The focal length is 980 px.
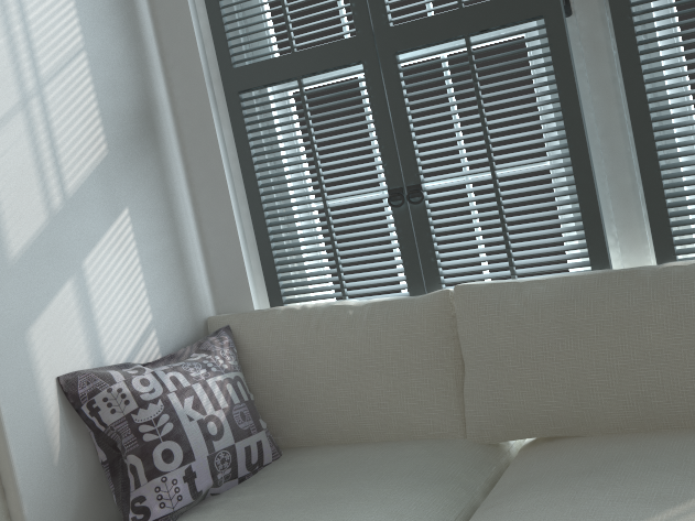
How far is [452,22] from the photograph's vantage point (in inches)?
84.8

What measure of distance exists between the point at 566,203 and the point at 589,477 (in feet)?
1.97

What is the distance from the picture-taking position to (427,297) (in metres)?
2.26

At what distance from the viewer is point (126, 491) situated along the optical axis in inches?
80.5

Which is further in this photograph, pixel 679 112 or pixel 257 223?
pixel 257 223

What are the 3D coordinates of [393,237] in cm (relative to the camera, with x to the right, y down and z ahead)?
(11, -6, 233)

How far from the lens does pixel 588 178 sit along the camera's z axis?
2.10m

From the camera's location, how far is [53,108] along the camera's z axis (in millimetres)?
2133

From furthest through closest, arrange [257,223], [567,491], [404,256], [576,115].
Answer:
[257,223] > [404,256] > [576,115] > [567,491]

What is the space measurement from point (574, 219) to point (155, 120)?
1.07 meters

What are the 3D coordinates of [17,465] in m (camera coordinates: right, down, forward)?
(-0.65, 0.40, 1.92)

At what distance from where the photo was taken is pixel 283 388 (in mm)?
2373

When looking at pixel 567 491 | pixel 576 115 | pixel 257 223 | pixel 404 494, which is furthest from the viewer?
pixel 257 223

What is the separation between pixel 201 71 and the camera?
8.15ft

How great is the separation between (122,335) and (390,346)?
0.62m

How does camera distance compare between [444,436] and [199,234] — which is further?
[199,234]

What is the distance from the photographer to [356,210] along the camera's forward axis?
2.35 meters

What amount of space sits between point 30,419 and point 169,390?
304 mm

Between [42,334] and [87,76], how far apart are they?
62 centimetres

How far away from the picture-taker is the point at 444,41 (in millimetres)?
2175

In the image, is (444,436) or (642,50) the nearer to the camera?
(642,50)

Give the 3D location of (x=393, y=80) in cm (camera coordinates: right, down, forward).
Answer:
(11, -41, 224)

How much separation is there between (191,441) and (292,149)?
806 millimetres
